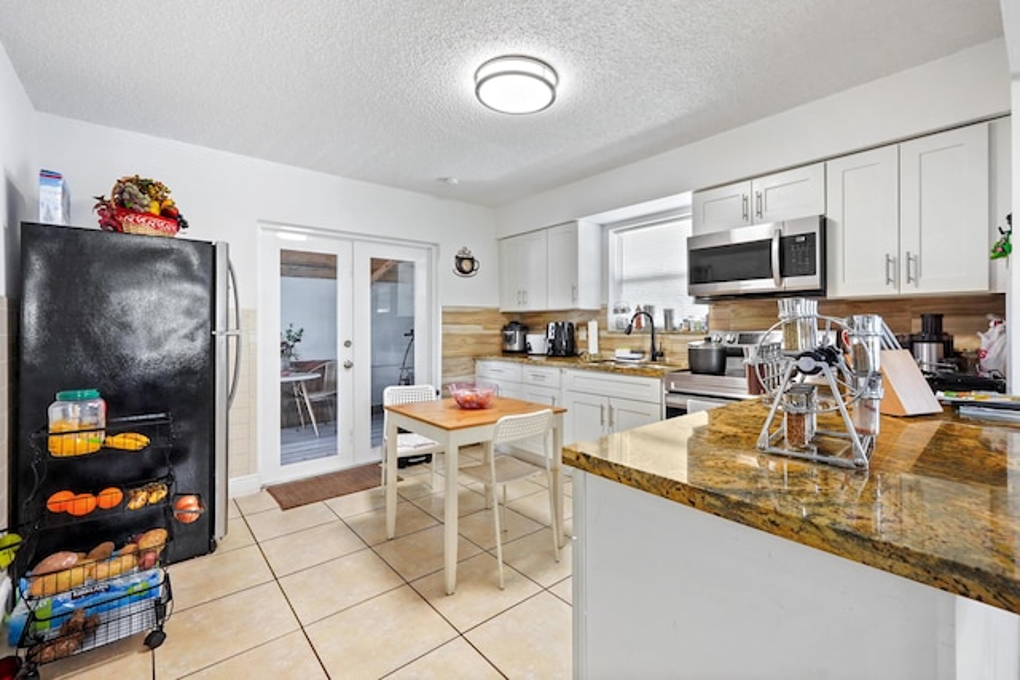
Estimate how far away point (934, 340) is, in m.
2.254
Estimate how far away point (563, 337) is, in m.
4.324
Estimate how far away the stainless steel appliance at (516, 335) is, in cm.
480.1
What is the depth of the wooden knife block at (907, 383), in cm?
142.0
